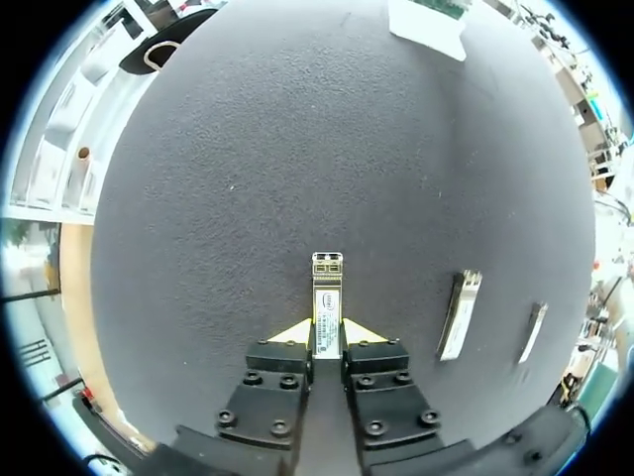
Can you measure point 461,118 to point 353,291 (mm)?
About 143 millimetres.
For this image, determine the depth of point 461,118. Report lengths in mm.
109 millimetres.
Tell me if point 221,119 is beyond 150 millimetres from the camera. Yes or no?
No
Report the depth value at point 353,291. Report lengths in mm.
It's roughly 104 millimetres from the lens.
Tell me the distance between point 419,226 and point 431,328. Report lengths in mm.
Best guess: 60 millimetres.
